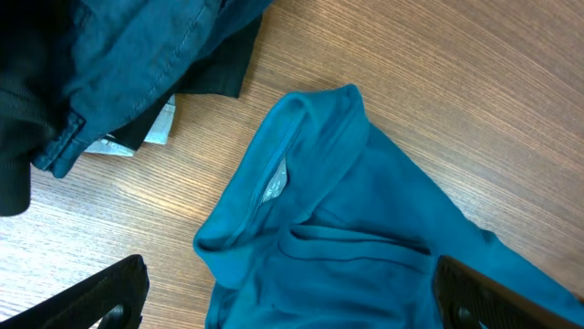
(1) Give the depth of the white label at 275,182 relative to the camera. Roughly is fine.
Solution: 27 centimetres
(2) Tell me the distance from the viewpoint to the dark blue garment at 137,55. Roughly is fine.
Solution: 17 centimetres
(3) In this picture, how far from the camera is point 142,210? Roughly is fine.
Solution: 26 centimetres
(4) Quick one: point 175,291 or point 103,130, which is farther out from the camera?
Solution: point 175,291
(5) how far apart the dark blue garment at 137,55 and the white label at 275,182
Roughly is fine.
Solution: 15 centimetres
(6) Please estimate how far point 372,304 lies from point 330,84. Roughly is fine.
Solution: 22 centimetres
